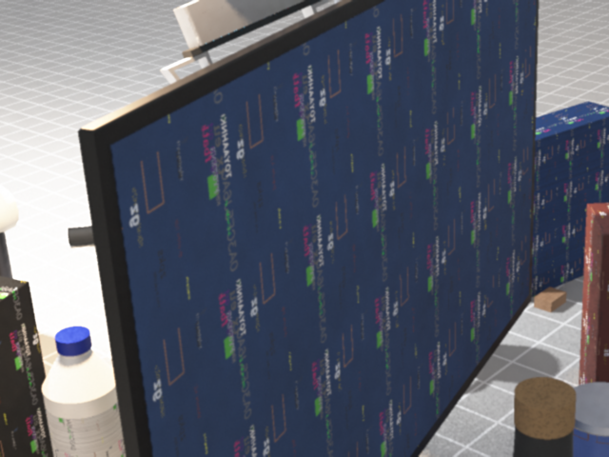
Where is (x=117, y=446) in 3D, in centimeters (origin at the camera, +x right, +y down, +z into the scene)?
(-16.2, 18.8, 96.3)

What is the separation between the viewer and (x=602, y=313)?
3.273ft

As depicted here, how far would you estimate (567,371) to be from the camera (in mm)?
1131

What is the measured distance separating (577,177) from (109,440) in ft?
2.015

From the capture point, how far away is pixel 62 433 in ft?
3.096

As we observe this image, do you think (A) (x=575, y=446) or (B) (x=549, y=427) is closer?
(B) (x=549, y=427)

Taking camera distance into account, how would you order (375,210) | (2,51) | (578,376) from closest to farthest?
(375,210), (578,376), (2,51)

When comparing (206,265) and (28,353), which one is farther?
(28,353)

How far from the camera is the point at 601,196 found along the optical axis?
129.7 centimetres

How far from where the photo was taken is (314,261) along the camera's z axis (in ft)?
2.022

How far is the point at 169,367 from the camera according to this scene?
0.502m

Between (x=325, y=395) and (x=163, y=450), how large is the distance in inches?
6.56

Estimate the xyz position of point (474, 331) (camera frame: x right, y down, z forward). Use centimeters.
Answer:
(13.5, 8.2, 88.7)

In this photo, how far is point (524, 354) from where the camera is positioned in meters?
1.167

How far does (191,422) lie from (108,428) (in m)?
0.446

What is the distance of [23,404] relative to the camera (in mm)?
987

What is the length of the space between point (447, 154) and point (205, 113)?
31.3 cm
